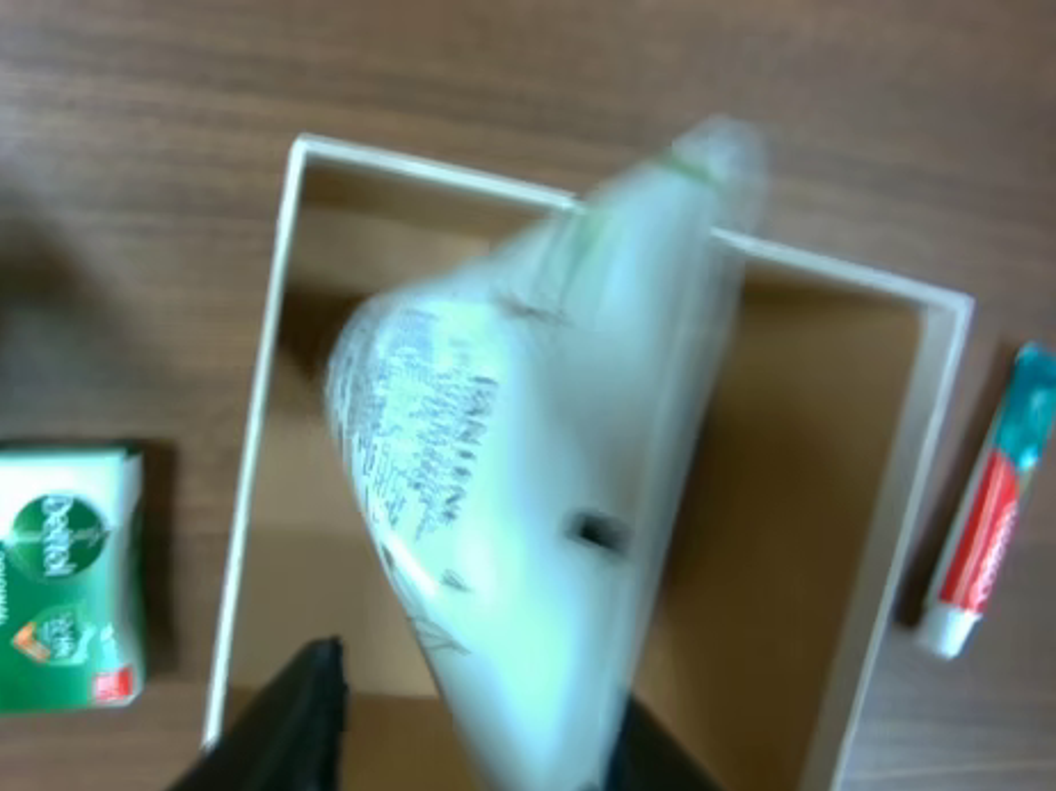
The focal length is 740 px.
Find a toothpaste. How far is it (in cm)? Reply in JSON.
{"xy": [1025, 419], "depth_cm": 32.7}
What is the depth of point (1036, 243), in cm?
32.7
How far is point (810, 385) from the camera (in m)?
0.256
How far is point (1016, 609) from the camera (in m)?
0.362
